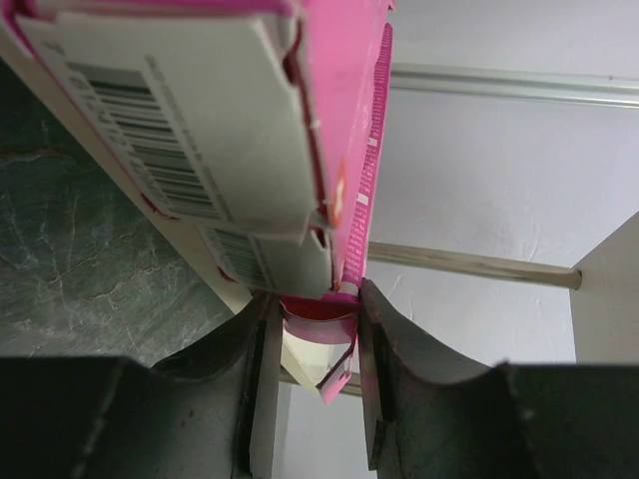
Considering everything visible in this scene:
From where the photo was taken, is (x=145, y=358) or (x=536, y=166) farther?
(x=536, y=166)

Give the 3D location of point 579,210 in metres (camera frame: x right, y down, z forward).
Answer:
(0.356, -0.043, 0.543)

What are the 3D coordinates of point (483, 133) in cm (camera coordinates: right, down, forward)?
(22.7, -15.4, 55.8)

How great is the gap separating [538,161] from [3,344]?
60.4 centimetres

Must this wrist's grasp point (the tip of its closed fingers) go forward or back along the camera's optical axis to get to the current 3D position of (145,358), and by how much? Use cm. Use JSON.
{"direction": "forward", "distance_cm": 3.9}

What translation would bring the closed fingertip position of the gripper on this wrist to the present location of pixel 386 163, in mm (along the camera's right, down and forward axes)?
(93, -134, 431)

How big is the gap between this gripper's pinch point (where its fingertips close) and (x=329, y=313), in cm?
2.3

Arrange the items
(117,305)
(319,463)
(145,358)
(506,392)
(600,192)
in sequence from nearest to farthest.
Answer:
(506,392)
(117,305)
(145,358)
(600,192)
(319,463)

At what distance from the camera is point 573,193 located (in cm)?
54.3

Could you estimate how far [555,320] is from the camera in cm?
55.7

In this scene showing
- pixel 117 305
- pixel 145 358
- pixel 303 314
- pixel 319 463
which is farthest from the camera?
pixel 319 463

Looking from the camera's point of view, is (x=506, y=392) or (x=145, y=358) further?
(x=145, y=358)

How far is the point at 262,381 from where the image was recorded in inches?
3.25

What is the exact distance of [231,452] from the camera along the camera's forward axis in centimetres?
6.4

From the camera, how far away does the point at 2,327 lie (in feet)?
0.372

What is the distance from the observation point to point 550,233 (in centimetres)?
55.0

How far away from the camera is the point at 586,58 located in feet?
1.532

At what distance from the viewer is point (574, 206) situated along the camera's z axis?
21.41 inches

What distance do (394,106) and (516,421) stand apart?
0.590m

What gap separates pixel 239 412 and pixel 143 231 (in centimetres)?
13.4

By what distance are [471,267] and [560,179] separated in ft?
0.710

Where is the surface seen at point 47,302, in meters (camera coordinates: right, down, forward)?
(-0.092, 0.020, 0.128)

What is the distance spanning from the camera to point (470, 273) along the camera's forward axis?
462 millimetres

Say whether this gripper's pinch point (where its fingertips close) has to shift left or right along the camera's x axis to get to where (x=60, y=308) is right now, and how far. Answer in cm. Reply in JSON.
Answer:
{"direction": "left", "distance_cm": 8.9}

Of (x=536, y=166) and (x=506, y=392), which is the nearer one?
(x=506, y=392)

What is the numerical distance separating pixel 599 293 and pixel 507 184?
0.207 metres

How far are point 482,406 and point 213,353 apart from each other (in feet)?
0.195
